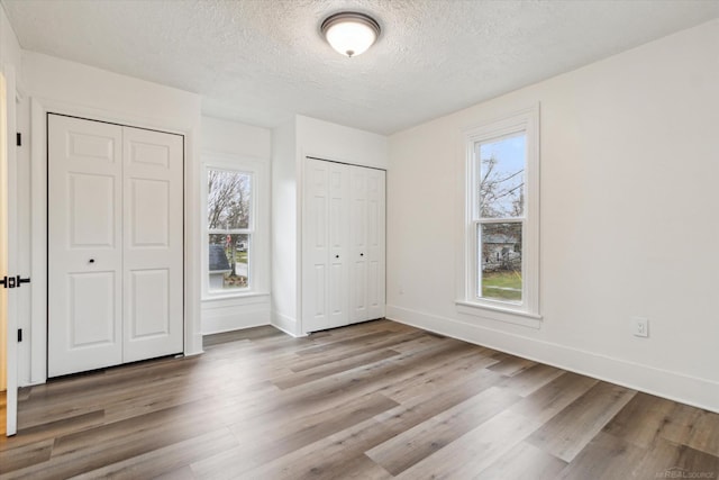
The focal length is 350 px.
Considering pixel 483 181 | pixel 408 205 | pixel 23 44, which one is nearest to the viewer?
pixel 23 44

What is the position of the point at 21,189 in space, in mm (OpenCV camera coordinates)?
(-2633, -394, 2711)

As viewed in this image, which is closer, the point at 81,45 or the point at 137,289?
the point at 81,45

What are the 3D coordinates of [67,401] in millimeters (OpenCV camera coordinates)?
(-2091, 1160, 2492)

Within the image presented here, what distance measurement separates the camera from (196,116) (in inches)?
138

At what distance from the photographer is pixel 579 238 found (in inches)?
120

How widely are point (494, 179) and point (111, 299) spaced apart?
12.9 feet

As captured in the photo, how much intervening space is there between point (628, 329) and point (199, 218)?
394 cm

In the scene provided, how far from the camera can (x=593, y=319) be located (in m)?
2.96

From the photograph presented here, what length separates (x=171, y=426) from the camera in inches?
85.6

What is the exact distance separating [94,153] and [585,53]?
4173mm

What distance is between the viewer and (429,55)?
2.77 meters

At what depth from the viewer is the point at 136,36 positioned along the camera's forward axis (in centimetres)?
253

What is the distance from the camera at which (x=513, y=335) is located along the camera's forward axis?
3.50m

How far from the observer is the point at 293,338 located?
159 inches

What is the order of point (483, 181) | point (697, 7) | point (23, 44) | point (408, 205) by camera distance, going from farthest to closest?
1. point (408, 205)
2. point (483, 181)
3. point (23, 44)
4. point (697, 7)

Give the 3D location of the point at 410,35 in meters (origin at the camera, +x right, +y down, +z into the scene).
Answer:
(0.37, -1.47, 2.49)

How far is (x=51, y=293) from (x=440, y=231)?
151 inches

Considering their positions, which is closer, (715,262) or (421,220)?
(715,262)

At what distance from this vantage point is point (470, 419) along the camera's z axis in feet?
7.47

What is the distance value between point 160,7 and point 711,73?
3.70 metres

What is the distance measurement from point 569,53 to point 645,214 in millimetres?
1391
